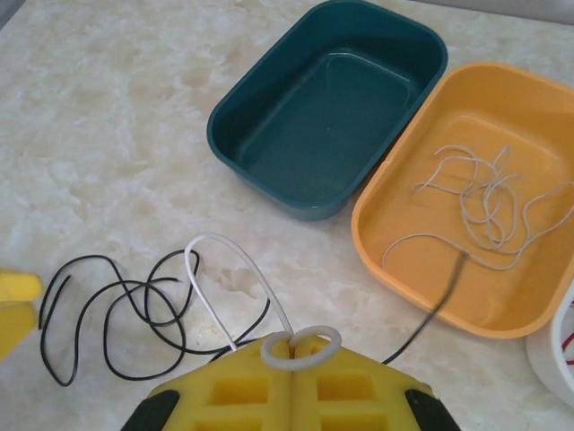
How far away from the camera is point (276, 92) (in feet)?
1.34

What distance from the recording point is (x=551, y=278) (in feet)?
0.89

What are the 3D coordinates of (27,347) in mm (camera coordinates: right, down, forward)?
(-259, 128, 347)

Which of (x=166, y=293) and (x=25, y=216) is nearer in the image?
(x=166, y=293)

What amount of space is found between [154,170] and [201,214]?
8.5 cm

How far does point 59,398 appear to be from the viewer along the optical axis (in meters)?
0.33

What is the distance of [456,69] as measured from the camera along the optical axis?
33.6cm

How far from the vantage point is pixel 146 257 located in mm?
371

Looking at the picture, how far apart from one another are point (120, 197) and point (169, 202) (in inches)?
2.40

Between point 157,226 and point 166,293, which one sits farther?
point 157,226

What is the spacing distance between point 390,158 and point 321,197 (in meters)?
0.09

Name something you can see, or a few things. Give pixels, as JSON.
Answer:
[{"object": "white cable", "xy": [215, 236]}, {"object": "pale cable", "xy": [484, 197]}]

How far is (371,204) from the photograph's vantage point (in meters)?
0.32

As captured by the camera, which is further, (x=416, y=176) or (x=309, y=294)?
(x=416, y=176)

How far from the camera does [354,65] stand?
1.414 ft

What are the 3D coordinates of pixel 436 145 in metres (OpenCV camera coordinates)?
(0.160, -0.080, 0.378)

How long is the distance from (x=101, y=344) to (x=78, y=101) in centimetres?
32.1

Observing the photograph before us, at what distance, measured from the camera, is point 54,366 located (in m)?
0.34
